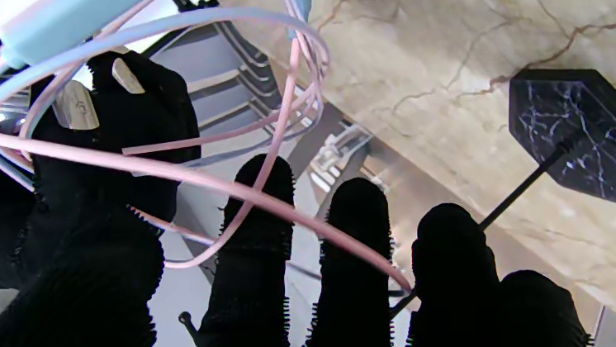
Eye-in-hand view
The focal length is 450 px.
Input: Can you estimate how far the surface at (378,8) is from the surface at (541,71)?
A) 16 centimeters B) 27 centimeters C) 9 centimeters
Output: A
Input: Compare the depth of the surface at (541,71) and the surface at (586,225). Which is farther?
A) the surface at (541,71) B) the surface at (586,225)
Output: B
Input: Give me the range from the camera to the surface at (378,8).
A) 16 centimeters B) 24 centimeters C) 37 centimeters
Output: C
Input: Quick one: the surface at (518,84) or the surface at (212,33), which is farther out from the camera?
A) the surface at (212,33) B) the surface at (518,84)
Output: A
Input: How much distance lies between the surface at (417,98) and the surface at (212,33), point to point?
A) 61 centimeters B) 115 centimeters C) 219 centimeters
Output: A
